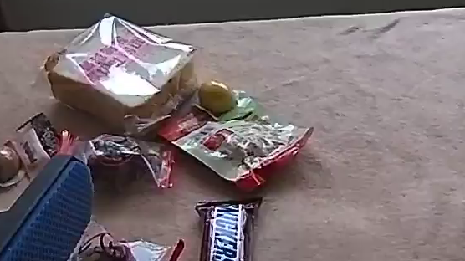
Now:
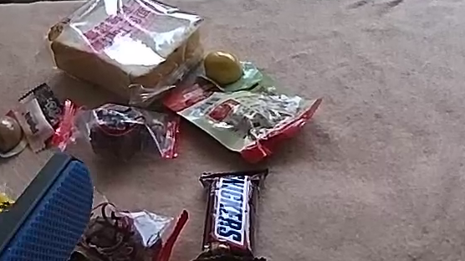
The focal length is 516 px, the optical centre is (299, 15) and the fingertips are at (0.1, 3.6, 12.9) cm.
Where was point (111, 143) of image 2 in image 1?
[108, 173]
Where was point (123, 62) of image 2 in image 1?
[118, 93]
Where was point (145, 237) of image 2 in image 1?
out of view
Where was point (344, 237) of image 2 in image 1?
out of view
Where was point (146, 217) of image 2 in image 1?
[143, 246]
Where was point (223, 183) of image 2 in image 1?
[218, 212]
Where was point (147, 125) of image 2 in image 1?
[143, 155]
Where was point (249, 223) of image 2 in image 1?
[243, 251]
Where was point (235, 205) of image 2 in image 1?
[230, 234]
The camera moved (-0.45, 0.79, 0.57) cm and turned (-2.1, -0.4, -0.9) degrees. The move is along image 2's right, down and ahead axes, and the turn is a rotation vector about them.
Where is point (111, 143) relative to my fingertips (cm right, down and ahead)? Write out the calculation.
Same point in image 1: (108, 173)
Lens distortion: too large to triangulate
Estimated depth ≈ 30.8 cm
Right of the camera ≈ -12.1 cm
Down from the camera ≈ 8.2 cm
From the fingertips = (right, down, depth) - fingertips = (-12.1, 8.2, 30.8) - (0.1, 3.6, 12.9) = (-12.2, 4.6, 17.9) cm
Would the fingertips close on that exact spot? no
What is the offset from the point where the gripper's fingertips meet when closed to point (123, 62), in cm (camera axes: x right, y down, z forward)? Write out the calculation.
Same point in image 1: (118, 93)
Lens distortion: too large to triangulate
Estimated depth ≈ 35.2 cm
Right of the camera ≈ -12.6 cm
Down from the camera ≈ 3.4 cm
From the fingertips = (right, down, depth) - fingertips = (-12.6, 3.4, 35.2) - (0.1, 3.6, 12.9) = (-12.7, -0.2, 22.3) cm
Would the fingertips close on that exact spot? no
